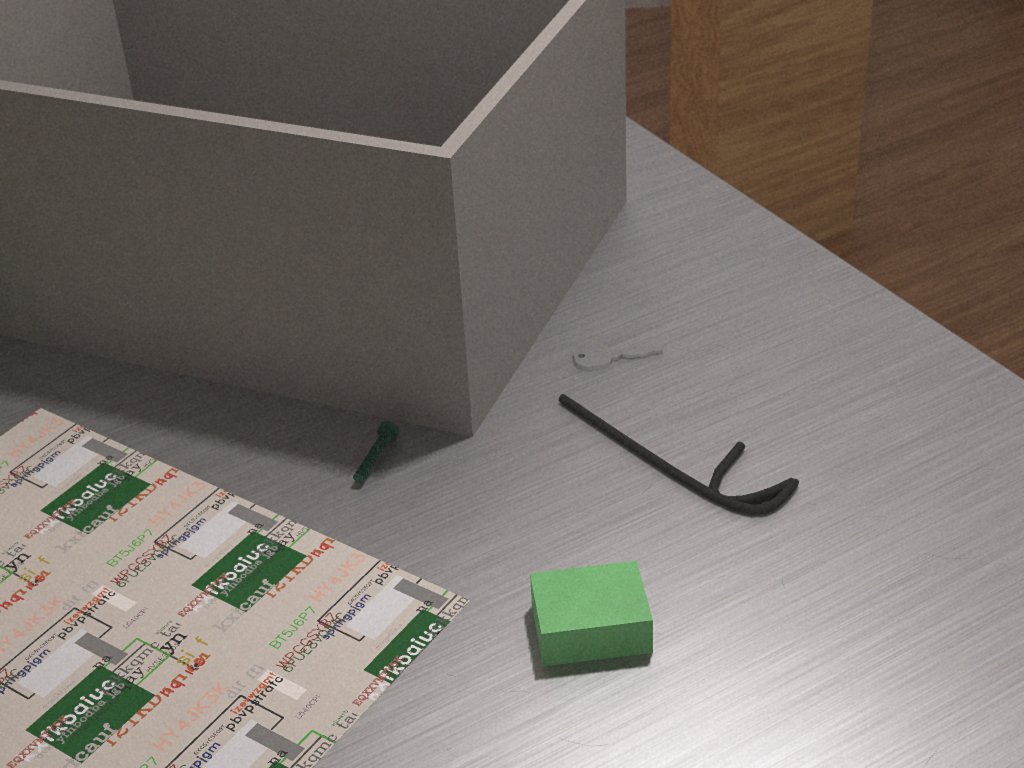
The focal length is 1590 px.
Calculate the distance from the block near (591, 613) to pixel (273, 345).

About 10.3 inches.

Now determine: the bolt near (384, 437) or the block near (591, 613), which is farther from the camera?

The bolt.

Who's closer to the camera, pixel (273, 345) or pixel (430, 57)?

Pixel (273, 345).

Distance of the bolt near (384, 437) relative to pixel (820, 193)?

About 72.3 inches.

